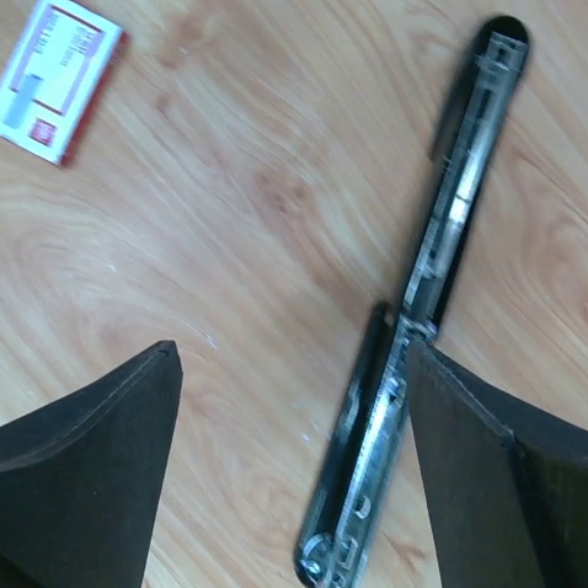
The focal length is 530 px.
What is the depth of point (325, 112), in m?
0.256
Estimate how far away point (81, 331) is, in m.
0.260
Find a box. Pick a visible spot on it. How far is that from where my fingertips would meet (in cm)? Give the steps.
Where the fingertips would meet: at (272, 354), depth ≈ 14.9 cm
Box: at (65, 52), depth ≈ 23.6 cm
Ahead = object depth - fingertip depth = 23.6 - 14.9 = 8.7 cm
Right of the fingertips ≈ -9.7 cm
Down from the fingertips ≈ -12.5 cm
Total distance = sqrt(ahead^2 + right^2 + down^2) = sqrt(8.7^2 + (-9.7)^2 + (-12.5)^2) = 18.1 cm
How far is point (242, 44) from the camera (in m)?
0.252
